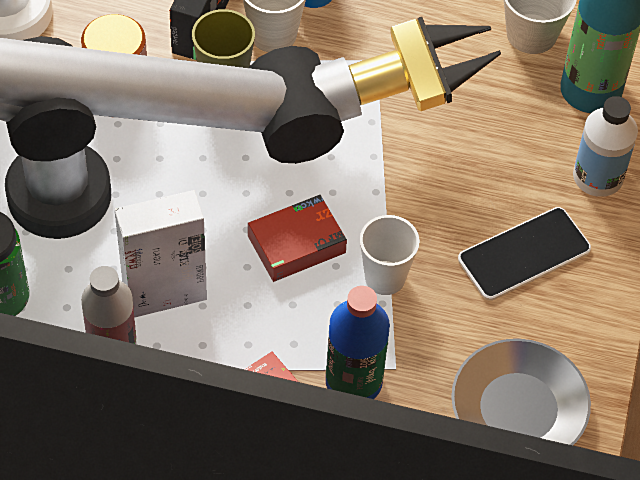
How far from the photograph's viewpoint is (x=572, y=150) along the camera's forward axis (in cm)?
223.1

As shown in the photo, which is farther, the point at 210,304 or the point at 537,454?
the point at 210,304

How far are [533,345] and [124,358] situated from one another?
28.37 inches

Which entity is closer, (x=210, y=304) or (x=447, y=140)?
(x=210, y=304)

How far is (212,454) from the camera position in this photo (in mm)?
1545

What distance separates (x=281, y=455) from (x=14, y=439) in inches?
9.92

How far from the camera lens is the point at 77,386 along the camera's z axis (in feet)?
4.924

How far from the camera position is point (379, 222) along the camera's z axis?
2077mm

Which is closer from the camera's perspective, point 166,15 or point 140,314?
point 140,314

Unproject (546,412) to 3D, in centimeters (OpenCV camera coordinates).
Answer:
(24.5, 18.7, 203.8)

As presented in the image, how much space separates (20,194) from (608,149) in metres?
0.665

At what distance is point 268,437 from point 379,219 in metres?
0.616

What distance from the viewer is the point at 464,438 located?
4.678 feet

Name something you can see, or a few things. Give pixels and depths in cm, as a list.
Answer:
- phone [524,253]: 214.1 cm
- bottle [108,306]: 196.1 cm

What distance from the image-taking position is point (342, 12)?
2333mm

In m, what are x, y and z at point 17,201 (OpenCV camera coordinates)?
(-0.341, -0.043, 2.123)

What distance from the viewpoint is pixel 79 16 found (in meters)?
2.316

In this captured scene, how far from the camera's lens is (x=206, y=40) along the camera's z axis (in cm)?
220.7
